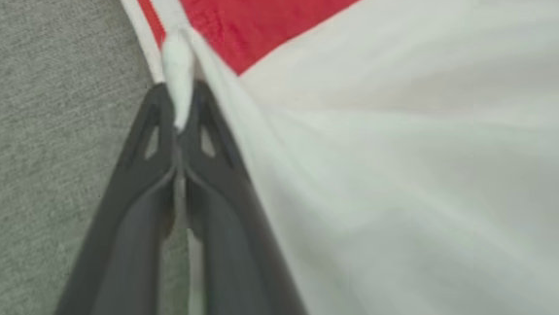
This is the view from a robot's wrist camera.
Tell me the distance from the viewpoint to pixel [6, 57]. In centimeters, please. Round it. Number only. 13
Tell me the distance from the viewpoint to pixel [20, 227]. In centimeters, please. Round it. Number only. 12
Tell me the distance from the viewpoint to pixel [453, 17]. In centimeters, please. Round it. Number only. 13
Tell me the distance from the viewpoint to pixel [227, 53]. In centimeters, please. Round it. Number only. 13
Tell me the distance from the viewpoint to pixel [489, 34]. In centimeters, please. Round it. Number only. 13
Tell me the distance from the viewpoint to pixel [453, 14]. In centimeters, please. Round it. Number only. 13
